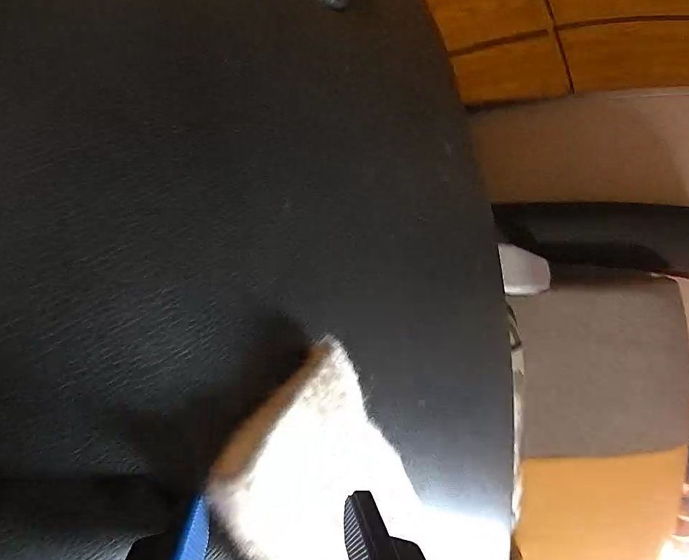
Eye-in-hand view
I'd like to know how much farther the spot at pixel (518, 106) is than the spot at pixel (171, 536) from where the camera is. 103.6 cm
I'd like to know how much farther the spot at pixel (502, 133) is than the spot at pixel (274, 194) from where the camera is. 103.5 cm
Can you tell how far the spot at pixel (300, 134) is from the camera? 17.0 cm
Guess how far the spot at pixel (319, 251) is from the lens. 16.4 cm
